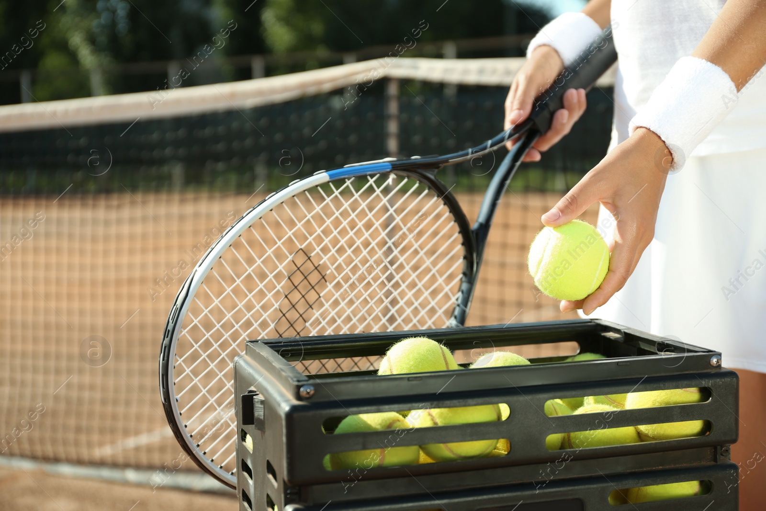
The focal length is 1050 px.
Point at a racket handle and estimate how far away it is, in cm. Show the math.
Location: (574, 79)
Edges: (532, 124), (611, 29)
Size in pixels = √((611 - 532)² + (124 - 29)²) = 124 px
Real size ≈ 11.8 cm
Depth = focal length × real size / size in pixels = 1050 × 11.8 / 124 = 99.9 cm
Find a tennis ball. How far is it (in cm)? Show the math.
Location: (456, 420)
Edges: (408, 422), (499, 420)
Size in pixels = √((499 - 408)² + (422 - 420)²) = 91 px
Real size ≈ 5.9 cm
Depth = focal length × real size / size in pixels = 1050 × 5.9 / 91 = 68.1 cm
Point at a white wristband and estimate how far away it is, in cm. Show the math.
Location: (685, 107)
Edges: (662, 141), (715, 64)
Size in pixels = √((715 - 662)² + (141 - 64)²) = 93 px
Real size ≈ 6.7 cm
Depth = focal length × real size / size in pixels = 1050 × 6.7 / 93 = 75.6 cm
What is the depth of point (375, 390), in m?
0.664
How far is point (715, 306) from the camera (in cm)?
91.7
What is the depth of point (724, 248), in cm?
91.3
